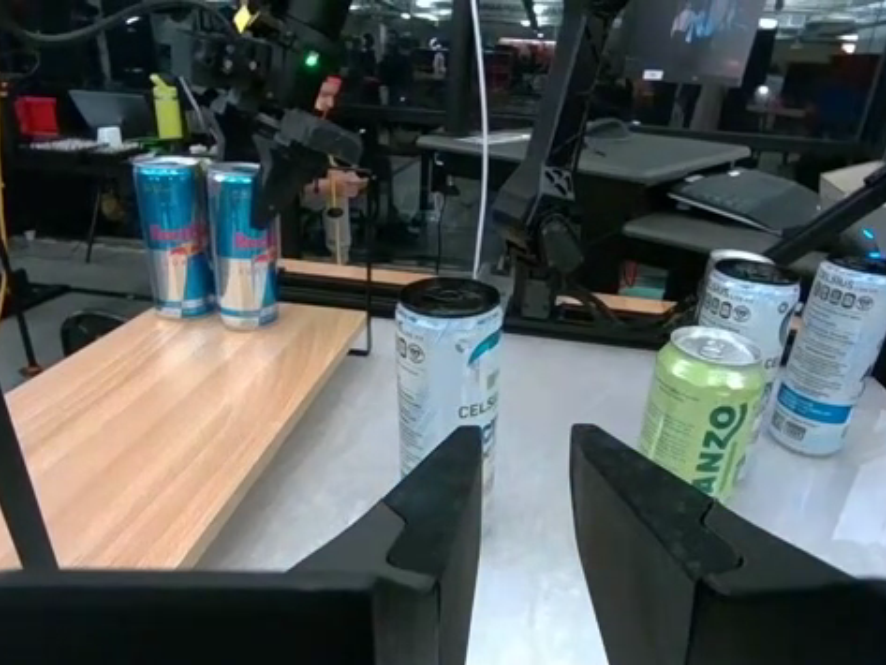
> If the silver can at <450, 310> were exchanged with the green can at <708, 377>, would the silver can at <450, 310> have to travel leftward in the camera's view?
no
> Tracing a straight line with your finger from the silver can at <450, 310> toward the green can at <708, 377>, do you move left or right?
right
